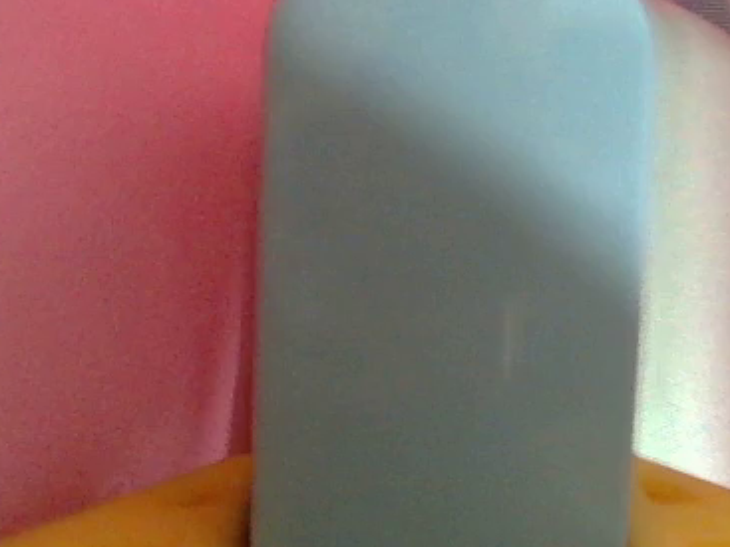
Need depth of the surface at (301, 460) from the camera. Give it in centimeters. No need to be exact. 7 centimeters.
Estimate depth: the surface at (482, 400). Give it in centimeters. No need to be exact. 7 centimeters.
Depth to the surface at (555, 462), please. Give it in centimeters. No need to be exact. 7 centimeters.
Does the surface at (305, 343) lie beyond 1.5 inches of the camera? Yep.
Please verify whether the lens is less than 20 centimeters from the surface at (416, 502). Yep.
